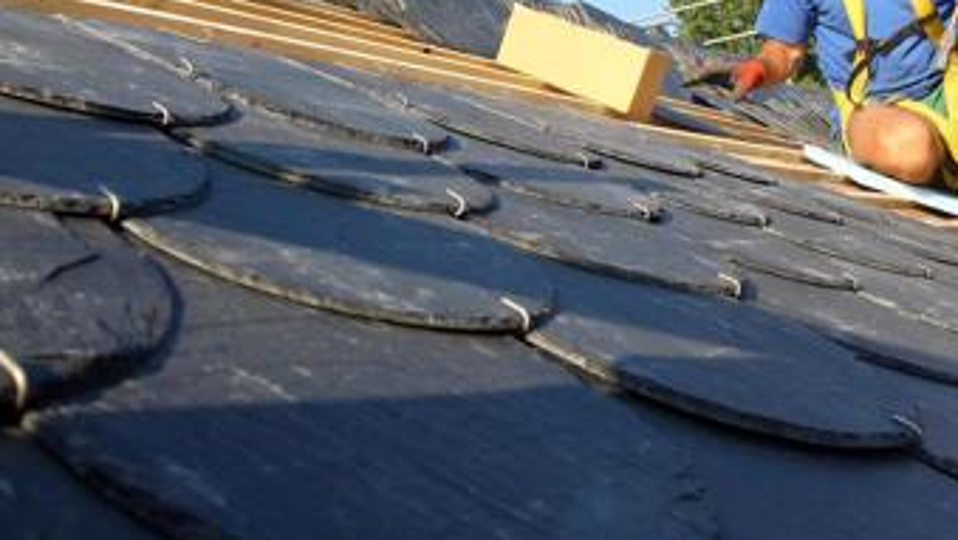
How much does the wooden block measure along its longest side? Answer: 1.0 feet
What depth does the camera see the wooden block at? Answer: 8.8 feet
